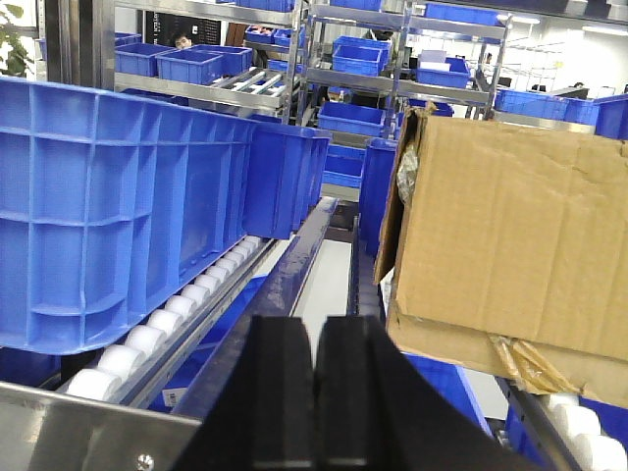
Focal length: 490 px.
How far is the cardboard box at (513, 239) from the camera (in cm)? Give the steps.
Real span ≈ 18.8 cm
Edges: (496, 373), (529, 127)
Apparent span = √((529 − 496)² + (373 − 127)²) = 248 px
Distance = focal length × real span ÷ apparent span = 490 × 18.8 ÷ 248 = 37.1 cm
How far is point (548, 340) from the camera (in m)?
0.367
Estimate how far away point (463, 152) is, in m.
0.365
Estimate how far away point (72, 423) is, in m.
0.239
